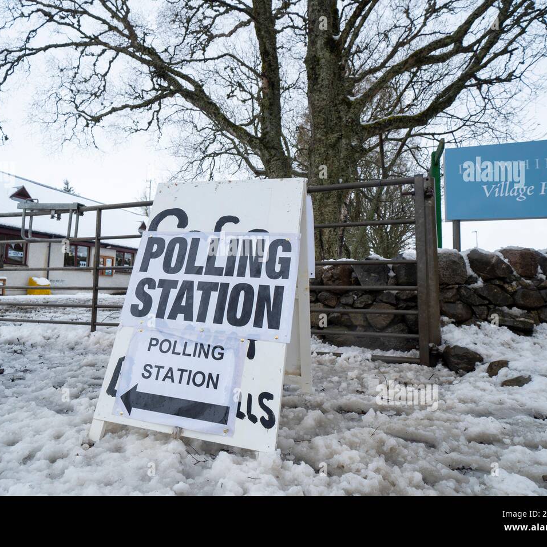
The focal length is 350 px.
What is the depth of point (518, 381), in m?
2.461
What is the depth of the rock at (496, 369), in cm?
270.7
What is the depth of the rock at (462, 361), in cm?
288.5
